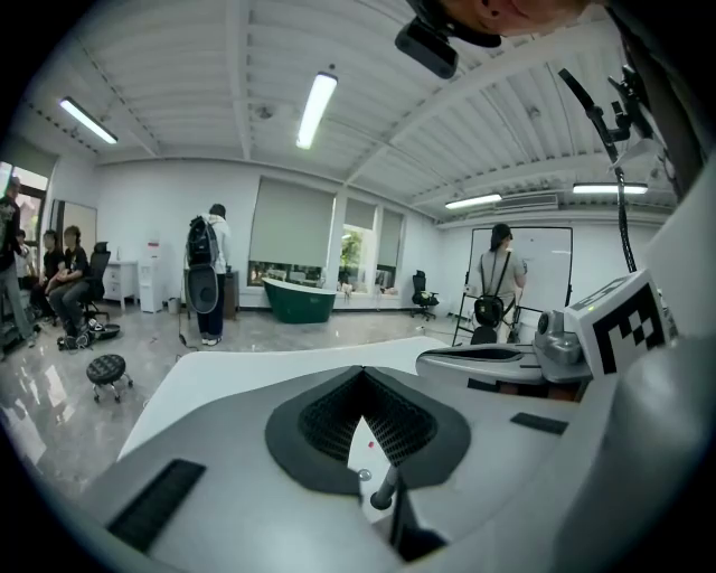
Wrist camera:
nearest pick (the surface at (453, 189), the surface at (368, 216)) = the surface at (453, 189)
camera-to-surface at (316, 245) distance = 3.44 m
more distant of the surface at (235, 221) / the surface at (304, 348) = the surface at (235, 221)
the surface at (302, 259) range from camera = 3.36 m
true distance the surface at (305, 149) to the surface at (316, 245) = 1.84 m
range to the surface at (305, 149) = 2.34 m
